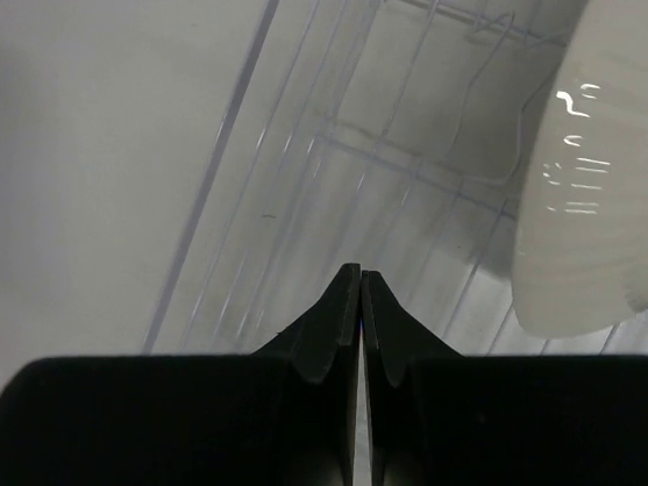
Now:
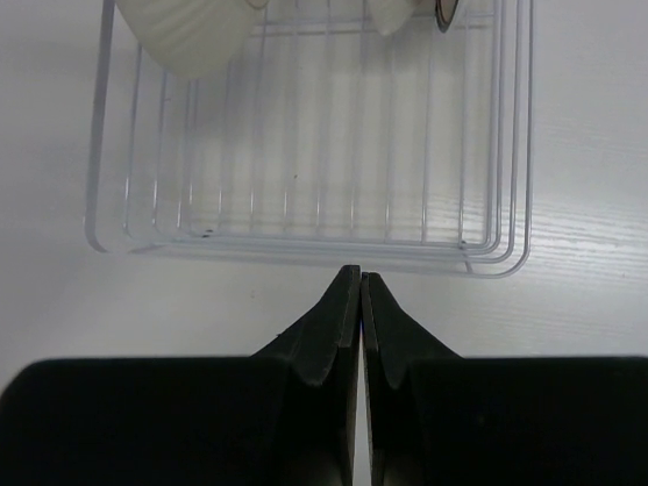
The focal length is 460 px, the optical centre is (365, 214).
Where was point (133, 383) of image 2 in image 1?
on the gripper
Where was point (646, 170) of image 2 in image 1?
out of view
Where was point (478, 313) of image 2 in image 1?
out of view
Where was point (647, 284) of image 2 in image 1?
out of view
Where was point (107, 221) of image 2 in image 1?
[160, 337]
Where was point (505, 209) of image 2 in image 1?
out of view
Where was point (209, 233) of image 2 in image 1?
hidden
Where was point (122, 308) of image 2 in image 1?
hidden
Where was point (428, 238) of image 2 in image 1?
out of view
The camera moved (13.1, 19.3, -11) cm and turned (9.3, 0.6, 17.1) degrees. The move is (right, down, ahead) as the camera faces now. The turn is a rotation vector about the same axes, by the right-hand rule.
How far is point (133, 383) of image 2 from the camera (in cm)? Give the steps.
In image 1: it moves with the camera, so can't triangulate
Depth by eye: about 3.2 cm
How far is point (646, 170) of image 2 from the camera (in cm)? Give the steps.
In image 1: out of view, so can't triangulate
Depth by eye: about 36.4 cm
